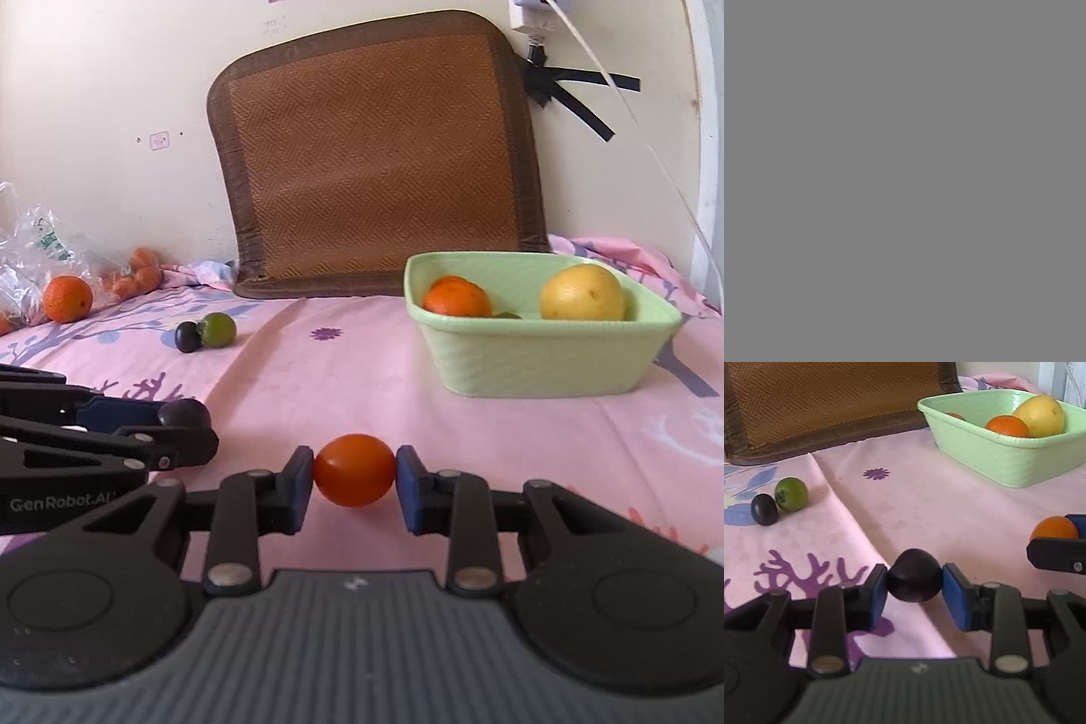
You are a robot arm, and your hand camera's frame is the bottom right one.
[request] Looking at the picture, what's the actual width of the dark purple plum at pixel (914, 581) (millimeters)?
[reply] I'd put it at 26 mm.
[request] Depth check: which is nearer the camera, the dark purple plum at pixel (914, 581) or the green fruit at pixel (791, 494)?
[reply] The closer one is the dark purple plum.
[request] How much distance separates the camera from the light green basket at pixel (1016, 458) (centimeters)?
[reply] Close to 24.5 cm.
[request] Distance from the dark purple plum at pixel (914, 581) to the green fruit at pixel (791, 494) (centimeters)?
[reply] Close to 14.2 cm.
